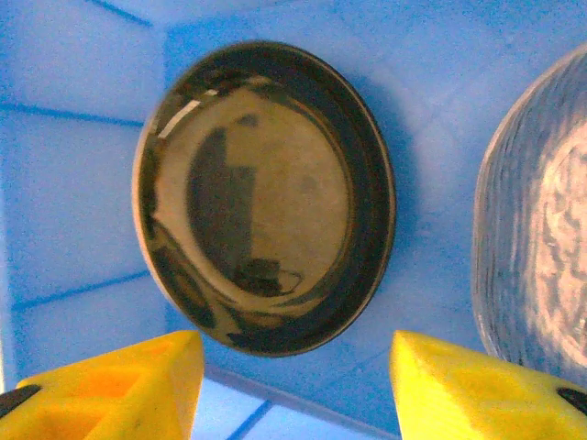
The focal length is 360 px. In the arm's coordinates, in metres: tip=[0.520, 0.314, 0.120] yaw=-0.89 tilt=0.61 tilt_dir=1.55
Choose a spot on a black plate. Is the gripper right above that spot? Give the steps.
Black plate: at (263, 192)
Where the gripper would land: (371, 286)
Error right in the image ≈ -0.059 m
Error up in the image ≈ 0.039 m
Image right, in the arm's axes = (cos(yaw), sin(yaw)) = (cos(-0.89), sin(-0.89)) = (0.629, -0.777)
Image up, in the arm's axes = (-sin(yaw), cos(yaw)) = (0.777, 0.629)
Move = error right × image right + error up × image up = -0.059 × (0.629, -0.777) + 0.039 × (0.777, 0.629) = (-0.007, 0.070) m
New position = tip + move = (0.520, 0.314) + (-0.007, 0.070) = (0.513, 0.384) m
Distance to move = √((-0.007)² + 0.070²) = 0.070 m
Lined up (within 0.02 m)? 0.070 ≥ 0.02, so no
